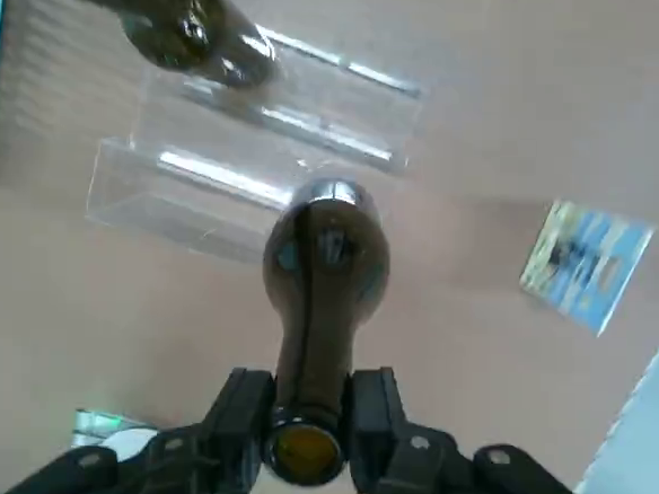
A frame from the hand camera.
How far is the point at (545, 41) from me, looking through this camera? ~522mm
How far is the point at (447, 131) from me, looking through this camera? ~548mm
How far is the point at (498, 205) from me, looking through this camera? ~570mm
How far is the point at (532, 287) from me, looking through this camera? ~566mm
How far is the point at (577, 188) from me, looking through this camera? ~565mm
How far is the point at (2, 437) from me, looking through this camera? ~657mm
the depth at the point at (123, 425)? ~651mm
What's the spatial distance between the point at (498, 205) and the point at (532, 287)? ~116mm
